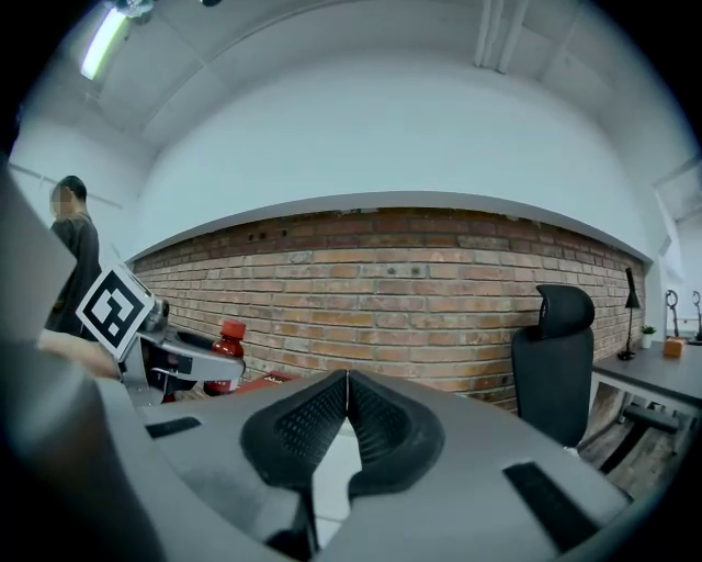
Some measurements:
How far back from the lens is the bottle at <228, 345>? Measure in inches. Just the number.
6.7
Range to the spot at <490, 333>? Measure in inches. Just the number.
18.4
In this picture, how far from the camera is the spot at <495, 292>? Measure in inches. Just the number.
18.7
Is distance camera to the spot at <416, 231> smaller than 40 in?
yep
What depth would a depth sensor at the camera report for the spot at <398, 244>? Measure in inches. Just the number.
21.8
